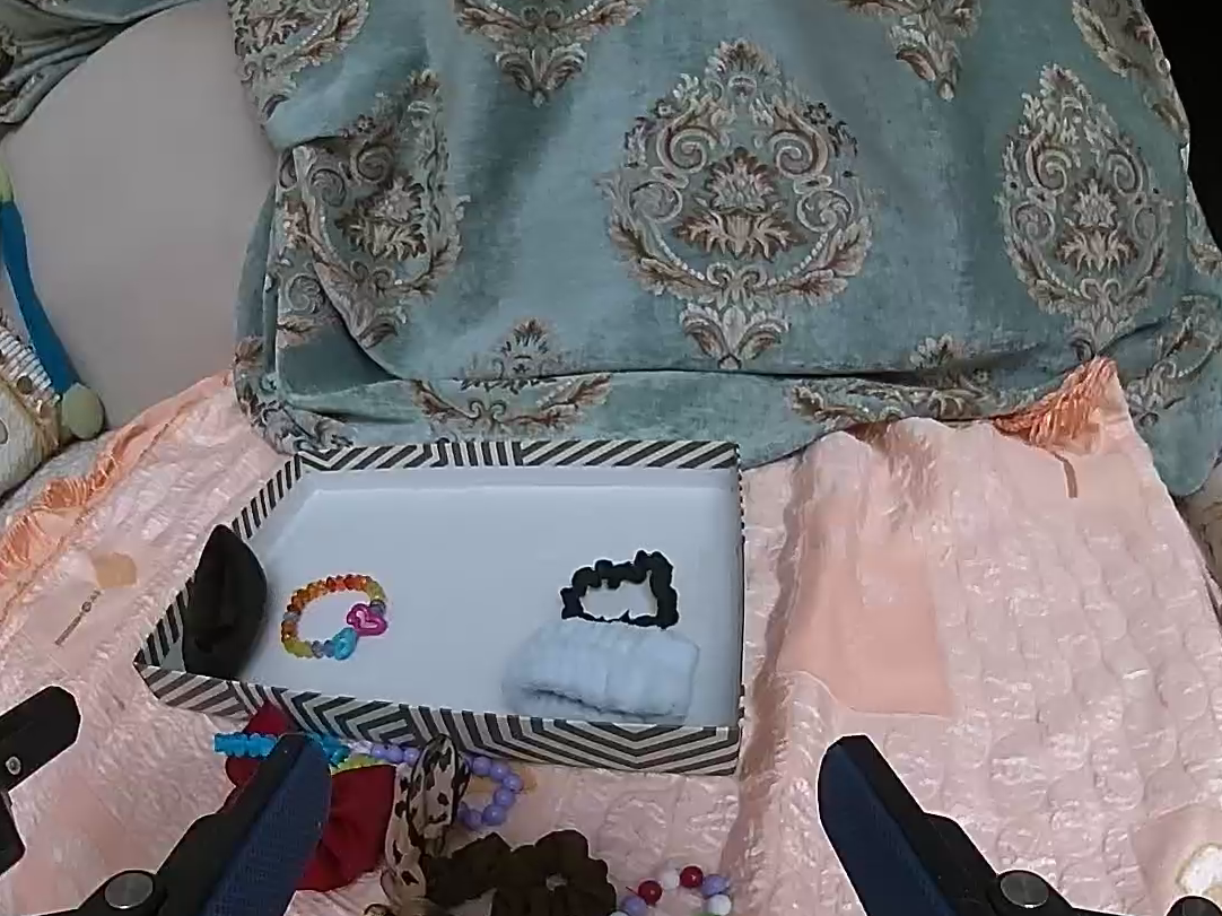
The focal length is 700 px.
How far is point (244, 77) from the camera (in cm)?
48.2
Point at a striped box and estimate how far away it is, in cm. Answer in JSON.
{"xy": [530, 738], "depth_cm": 29.6}
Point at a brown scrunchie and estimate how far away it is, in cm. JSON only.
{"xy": [548, 886], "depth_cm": 24.8}
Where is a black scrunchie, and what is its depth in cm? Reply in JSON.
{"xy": [648, 565], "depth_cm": 39.0}
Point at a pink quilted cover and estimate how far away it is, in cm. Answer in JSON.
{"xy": [982, 601], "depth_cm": 34.7}
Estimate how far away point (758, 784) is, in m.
0.277
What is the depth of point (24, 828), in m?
0.293
